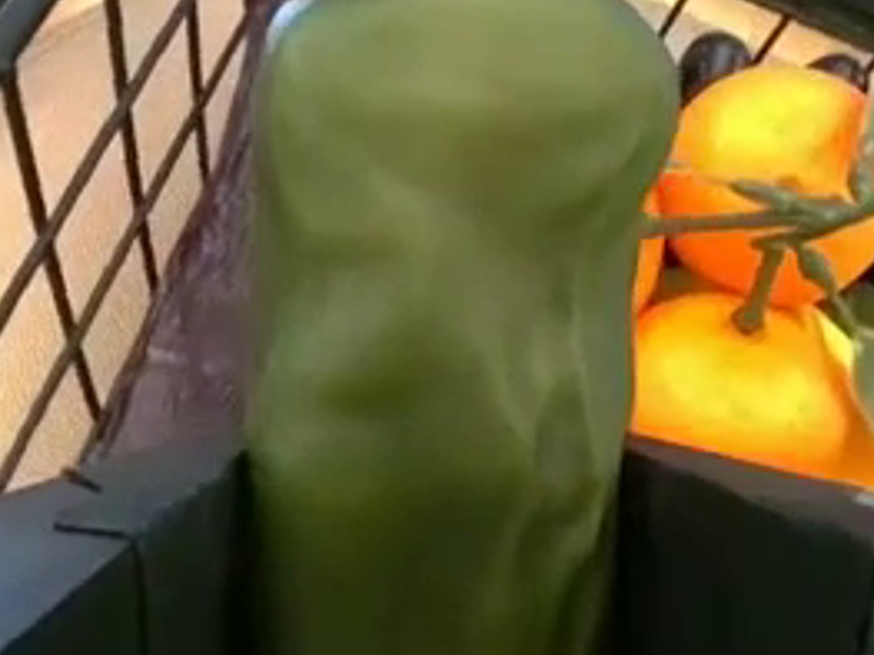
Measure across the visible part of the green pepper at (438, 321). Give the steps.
Actual span: about 3.3 cm
Opposite edges: (258, 310), (629, 333)
Span in pixels = sqrt((629 - 258)^2 + (333 - 310)^2) = 372 px
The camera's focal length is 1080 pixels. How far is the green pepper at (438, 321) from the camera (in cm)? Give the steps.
Distance from the camera = focal length * actual span / span in pixels = 1080 * 3.3 / 372 = 9.6 cm
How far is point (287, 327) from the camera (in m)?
0.094
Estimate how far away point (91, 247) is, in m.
0.272
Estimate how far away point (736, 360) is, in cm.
19.0
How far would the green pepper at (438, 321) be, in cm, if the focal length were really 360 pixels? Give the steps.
Distance from the camera = focal length * actual span / span in pixels = 360 * 3.3 / 372 = 3.2 cm
